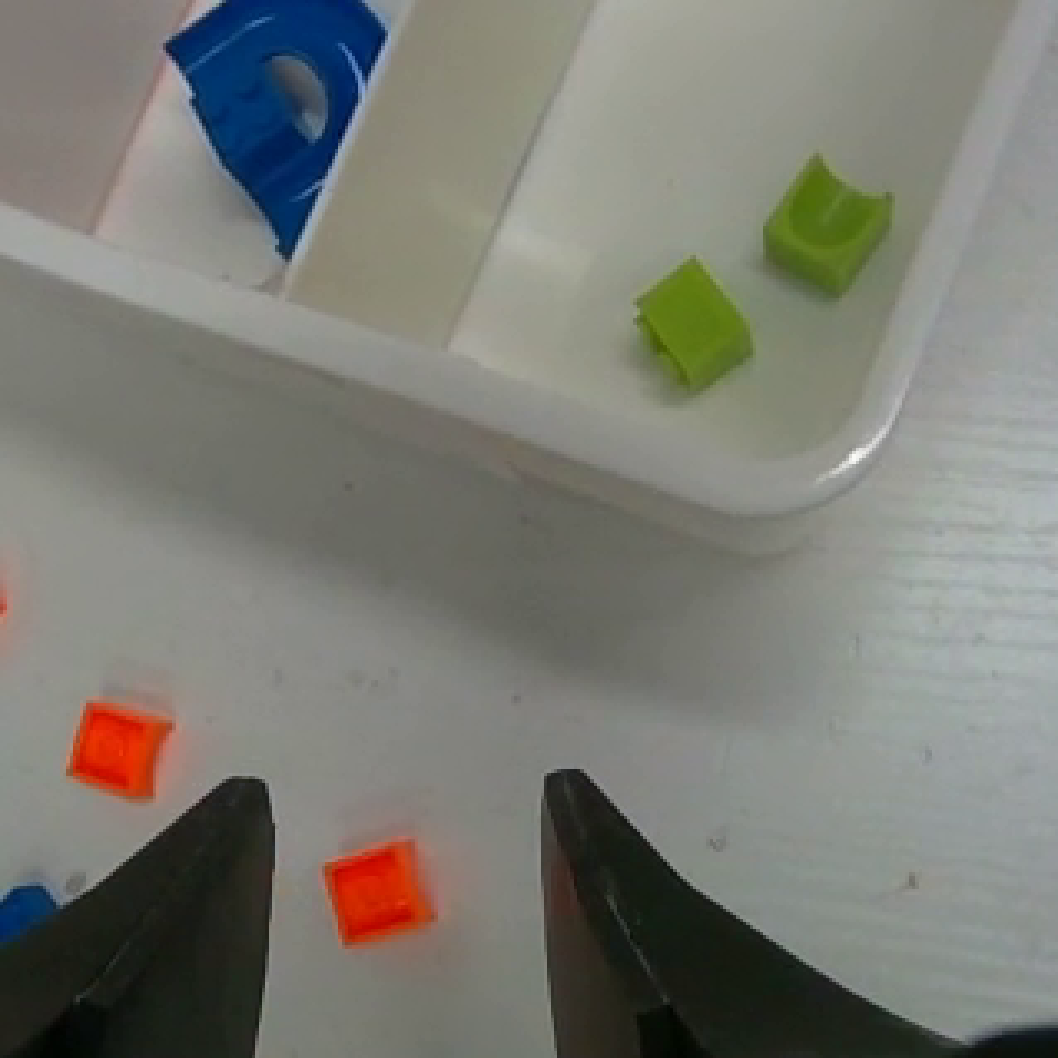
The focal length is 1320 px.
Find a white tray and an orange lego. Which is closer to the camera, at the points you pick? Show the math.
White tray: pixel (711, 492), depth: about 14.2 cm
Orange lego: pixel (383, 890), depth: about 23.8 cm
Comparison: 14.2 < 23.8
Closer: white tray
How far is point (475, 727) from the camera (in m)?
0.24
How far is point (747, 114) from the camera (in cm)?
24.0
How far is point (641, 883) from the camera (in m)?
0.11
